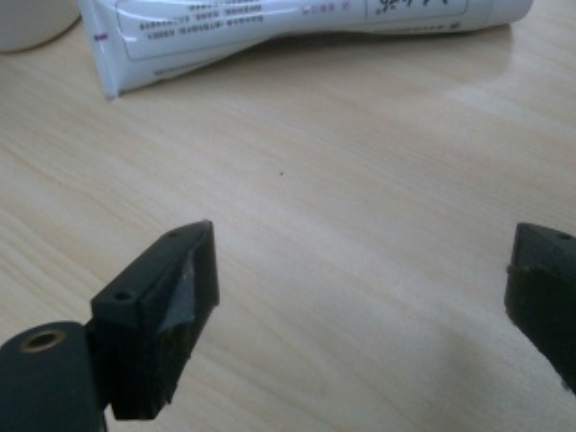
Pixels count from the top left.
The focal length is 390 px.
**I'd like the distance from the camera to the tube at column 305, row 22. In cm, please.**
~17 cm

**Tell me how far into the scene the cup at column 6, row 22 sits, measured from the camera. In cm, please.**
~20 cm

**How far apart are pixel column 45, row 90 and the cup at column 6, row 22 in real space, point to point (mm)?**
~39 mm

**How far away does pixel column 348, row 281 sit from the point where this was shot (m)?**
~0.14 m

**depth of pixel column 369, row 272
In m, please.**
~0.14 m

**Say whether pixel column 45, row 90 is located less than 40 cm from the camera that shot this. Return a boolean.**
true

